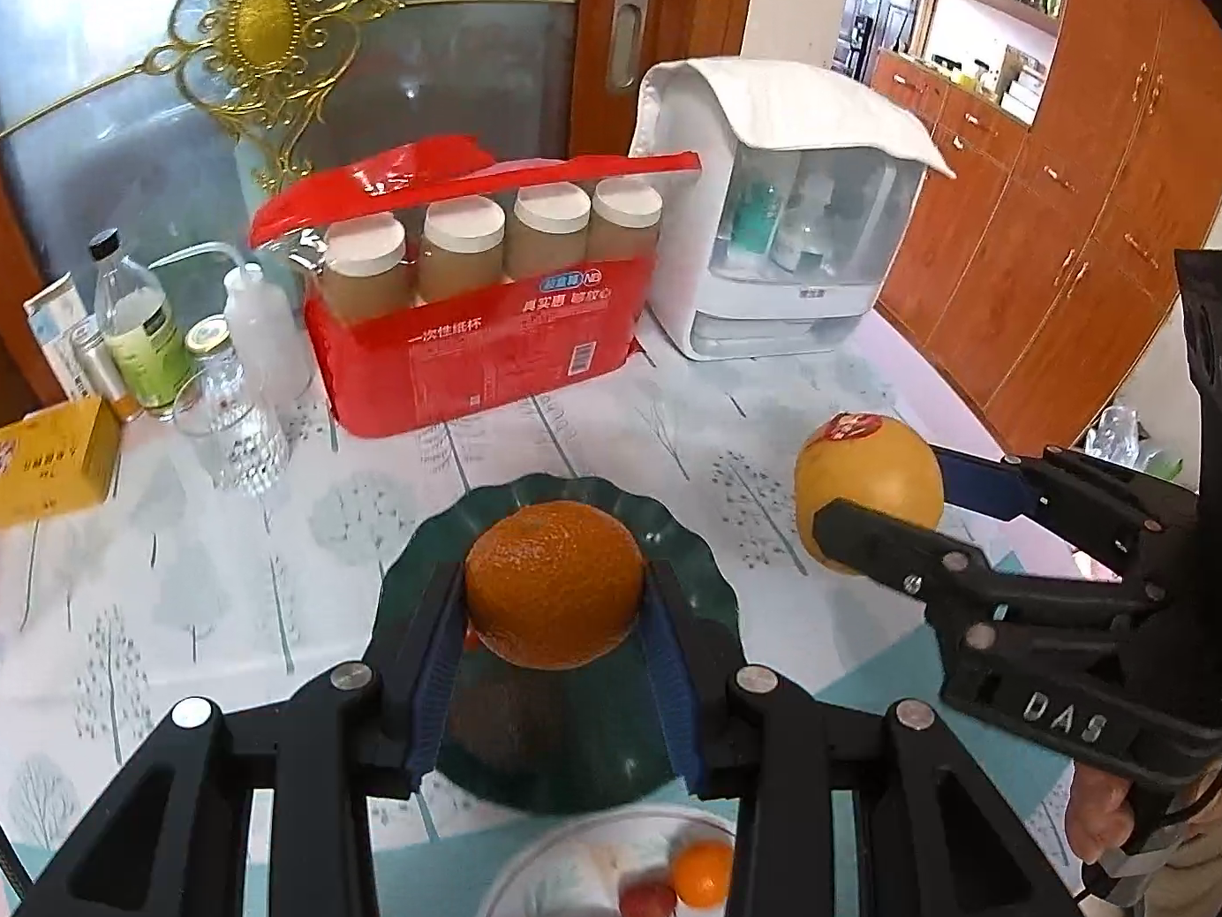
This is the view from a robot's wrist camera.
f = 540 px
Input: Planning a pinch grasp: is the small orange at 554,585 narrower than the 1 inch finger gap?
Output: no
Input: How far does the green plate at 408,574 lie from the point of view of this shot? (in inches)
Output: It's about 13.9 inches away.
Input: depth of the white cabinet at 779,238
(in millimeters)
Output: The white cabinet at 779,238 sits about 462 millimeters away.
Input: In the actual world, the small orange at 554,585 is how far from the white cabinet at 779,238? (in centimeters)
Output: I'd say 47.6 centimeters.
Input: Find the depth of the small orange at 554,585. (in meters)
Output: Estimated at 0.104 meters.
